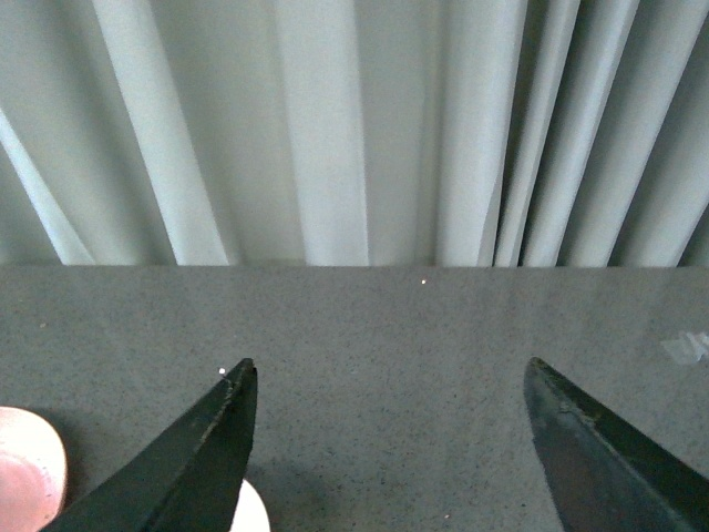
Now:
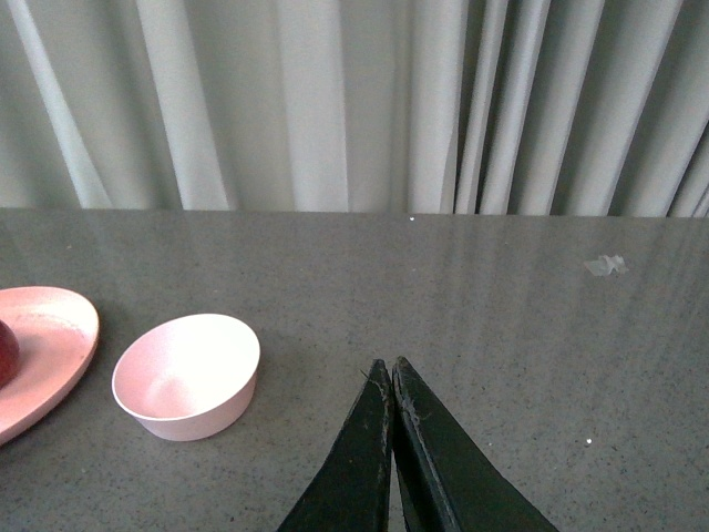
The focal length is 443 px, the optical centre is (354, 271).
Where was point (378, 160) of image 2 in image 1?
[404, 208]
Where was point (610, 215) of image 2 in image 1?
[680, 266]
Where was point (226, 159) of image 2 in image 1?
[224, 210]
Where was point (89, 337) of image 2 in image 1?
[55, 483]
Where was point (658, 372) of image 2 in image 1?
out of view
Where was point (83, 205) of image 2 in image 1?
[63, 261]
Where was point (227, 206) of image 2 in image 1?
[227, 262]
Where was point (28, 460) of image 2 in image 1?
out of view
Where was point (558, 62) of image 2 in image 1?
[634, 96]
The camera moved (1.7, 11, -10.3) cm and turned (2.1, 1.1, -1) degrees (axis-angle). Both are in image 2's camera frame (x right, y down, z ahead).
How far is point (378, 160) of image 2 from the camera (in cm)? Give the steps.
Same point in image 1: (404, 208)
Lens distortion: small
Corrected for the turn = (404, 208) rotated by (-2.1, -1.1, 1) degrees = (396, 225)
Disparity in y = 225 - 160 = 65 px
Pixels from centre = 225 - 271 = -46 px
Depth = (focal length × move down - pixels from centre × move ahead) / disparity = (443 × 11 - (-46) × (-10.3)) / 65 = (4873 - 473.8) / 65 = 4399.2 / 65 = 67.7 cm
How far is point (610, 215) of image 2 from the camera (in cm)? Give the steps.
Same point in image 1: (680, 266)
Lens distortion: small
Corrected for the turn = (680, 266) rotated by (-2.1, -1.1, 1) degrees = (667, 288)
Disparity in y = 288 - 215 = 73 px
Pixels from centre = 288 - 271 = 17 px
Depth = (focal length × move down - pixels from centre × move ahead) / disparity = (443 × 11 - 17 × (-10.3)) / 73 = (4873 - (-175.1)) / 73 = 5048.1 / 73 = 69.2 cm
